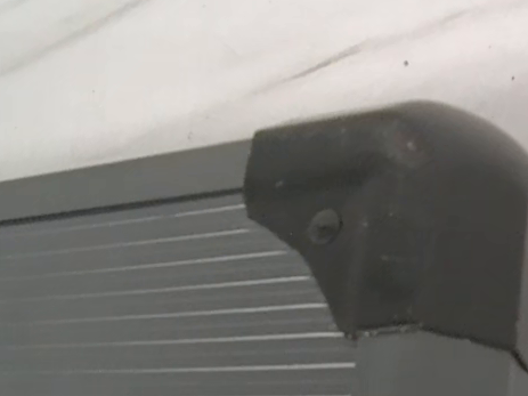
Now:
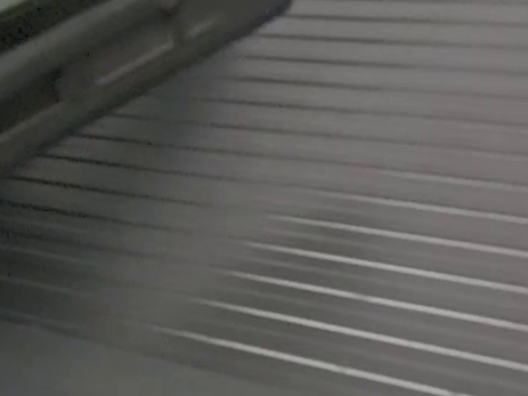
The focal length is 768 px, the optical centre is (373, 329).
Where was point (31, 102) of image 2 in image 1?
moved
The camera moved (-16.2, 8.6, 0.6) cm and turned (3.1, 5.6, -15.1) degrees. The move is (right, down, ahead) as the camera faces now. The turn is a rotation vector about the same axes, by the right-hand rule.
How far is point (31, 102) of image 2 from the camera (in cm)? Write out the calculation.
In image 1: it moved, so can't triangulate
Estimated depth ≈ 8.6 cm
